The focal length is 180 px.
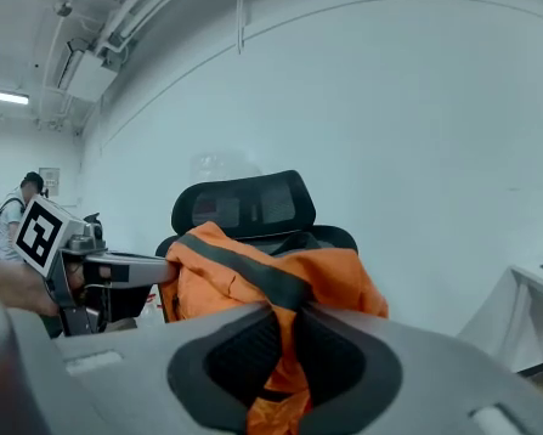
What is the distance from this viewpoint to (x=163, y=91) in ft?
4.259

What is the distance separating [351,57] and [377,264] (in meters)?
0.965

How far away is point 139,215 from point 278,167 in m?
1.439

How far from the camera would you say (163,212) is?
1.321 meters

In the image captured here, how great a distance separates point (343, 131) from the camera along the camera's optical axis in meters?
0.714

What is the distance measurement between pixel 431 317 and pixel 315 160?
882mm

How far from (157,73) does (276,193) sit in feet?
6.467

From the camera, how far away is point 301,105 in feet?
2.573

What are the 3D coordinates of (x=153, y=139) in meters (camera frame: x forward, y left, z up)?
(1.360, 1.012, 0.655)

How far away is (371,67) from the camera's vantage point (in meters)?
0.617

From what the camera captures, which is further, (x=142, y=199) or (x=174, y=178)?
(x=142, y=199)

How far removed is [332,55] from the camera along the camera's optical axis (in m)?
0.687

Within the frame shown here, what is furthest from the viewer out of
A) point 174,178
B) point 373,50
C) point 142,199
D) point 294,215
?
point 142,199

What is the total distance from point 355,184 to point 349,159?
4.25 inches

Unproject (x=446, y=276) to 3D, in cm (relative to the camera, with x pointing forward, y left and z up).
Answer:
(54.9, -71.2, -25.1)

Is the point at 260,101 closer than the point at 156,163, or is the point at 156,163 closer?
the point at 260,101

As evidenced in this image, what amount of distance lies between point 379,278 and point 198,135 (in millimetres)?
1295

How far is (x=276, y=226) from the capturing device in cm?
44.6

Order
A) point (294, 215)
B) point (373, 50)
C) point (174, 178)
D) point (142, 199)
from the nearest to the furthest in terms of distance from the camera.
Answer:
point (294, 215) → point (373, 50) → point (174, 178) → point (142, 199)

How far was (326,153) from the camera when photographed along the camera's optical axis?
757mm

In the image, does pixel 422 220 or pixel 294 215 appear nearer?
pixel 294 215

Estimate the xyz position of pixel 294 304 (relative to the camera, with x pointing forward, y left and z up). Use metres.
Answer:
(0.097, -0.012, -0.049)

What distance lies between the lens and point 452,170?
520 mm
